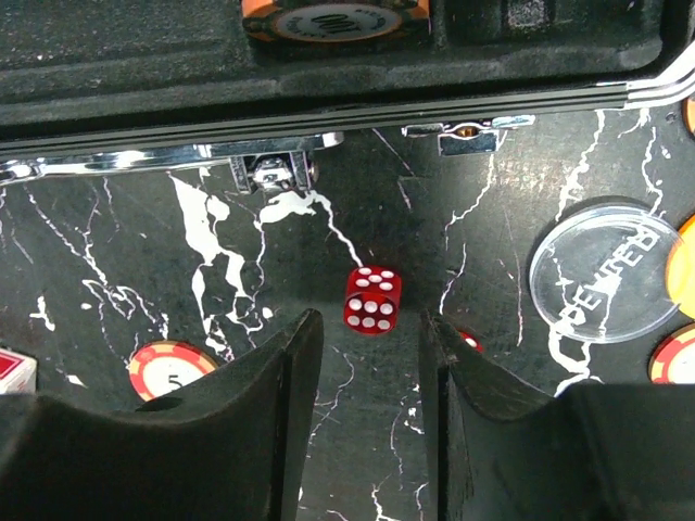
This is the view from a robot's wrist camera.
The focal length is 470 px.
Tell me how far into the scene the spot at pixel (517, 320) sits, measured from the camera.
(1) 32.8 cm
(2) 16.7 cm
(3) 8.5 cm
2
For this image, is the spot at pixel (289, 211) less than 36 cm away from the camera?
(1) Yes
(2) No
1
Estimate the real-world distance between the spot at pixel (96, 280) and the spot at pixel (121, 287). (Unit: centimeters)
0.9 cm
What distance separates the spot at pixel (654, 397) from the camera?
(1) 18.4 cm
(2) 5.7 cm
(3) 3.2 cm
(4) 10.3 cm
3
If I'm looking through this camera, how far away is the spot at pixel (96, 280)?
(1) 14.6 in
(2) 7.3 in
2
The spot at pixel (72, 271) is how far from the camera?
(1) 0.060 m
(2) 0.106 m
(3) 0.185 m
3
